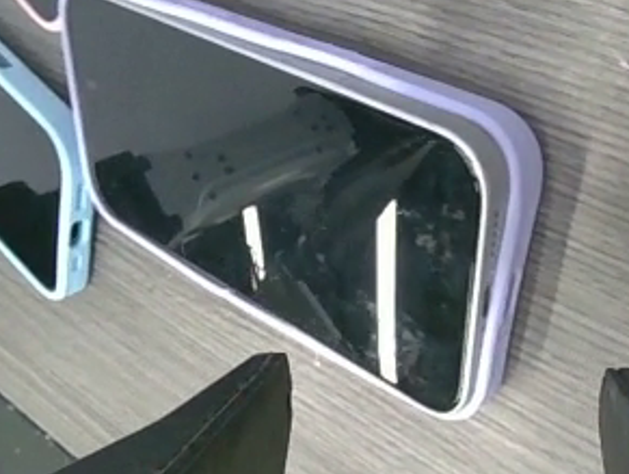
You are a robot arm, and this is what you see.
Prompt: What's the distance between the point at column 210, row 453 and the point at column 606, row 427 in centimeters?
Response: My estimate is 7 cm.

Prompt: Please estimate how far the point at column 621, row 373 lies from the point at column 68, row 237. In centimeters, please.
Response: It comes to 21 cm.

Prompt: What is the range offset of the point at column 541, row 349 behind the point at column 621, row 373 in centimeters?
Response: About 5 cm.

